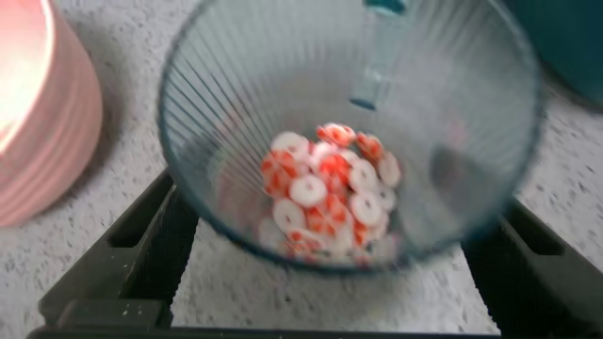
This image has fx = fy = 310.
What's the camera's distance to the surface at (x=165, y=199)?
8.7 centimeters

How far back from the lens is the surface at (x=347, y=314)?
14.8 centimeters

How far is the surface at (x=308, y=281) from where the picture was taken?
15.5 centimeters

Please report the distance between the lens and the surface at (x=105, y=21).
22.8 centimeters

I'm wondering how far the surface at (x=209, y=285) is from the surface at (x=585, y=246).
18.8 centimeters

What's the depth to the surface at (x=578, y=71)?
15.1 centimeters

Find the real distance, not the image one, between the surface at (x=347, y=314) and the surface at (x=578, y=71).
16.8 centimeters

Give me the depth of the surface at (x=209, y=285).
15.9 centimeters

